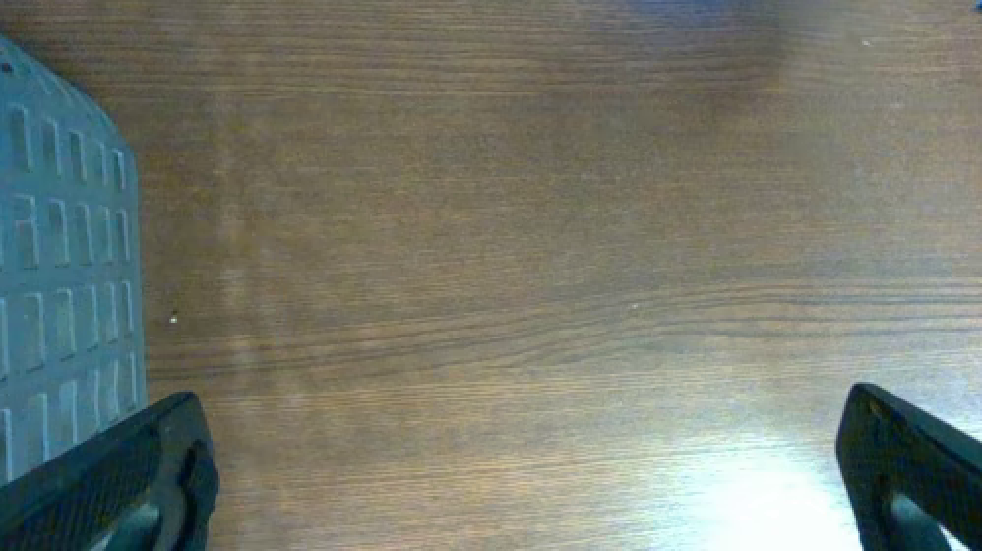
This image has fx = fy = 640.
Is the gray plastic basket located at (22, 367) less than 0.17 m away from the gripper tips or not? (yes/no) No
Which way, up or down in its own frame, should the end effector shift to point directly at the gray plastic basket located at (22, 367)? Down
